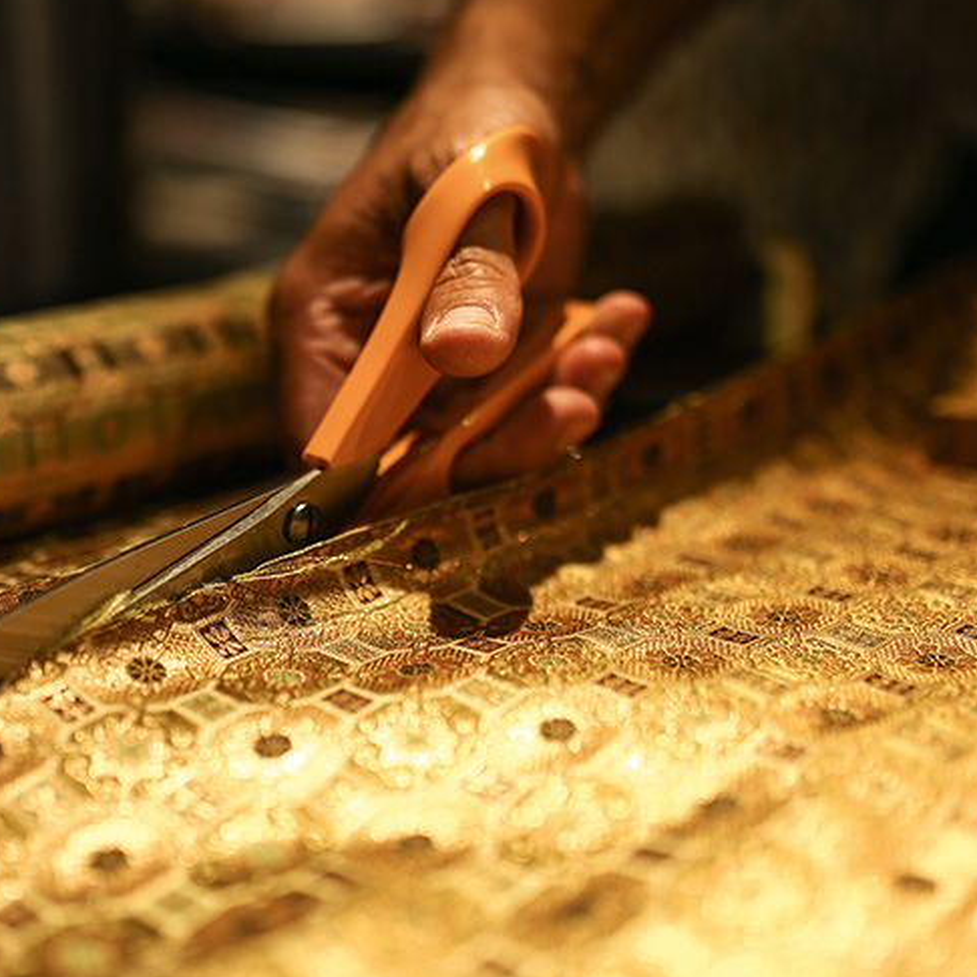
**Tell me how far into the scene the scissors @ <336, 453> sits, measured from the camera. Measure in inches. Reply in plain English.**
About 11.5 inches.

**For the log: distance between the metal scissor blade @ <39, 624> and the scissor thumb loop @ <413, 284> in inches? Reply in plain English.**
That's roughly 4.8 inches.

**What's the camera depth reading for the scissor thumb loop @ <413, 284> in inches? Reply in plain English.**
About 12.3 inches.

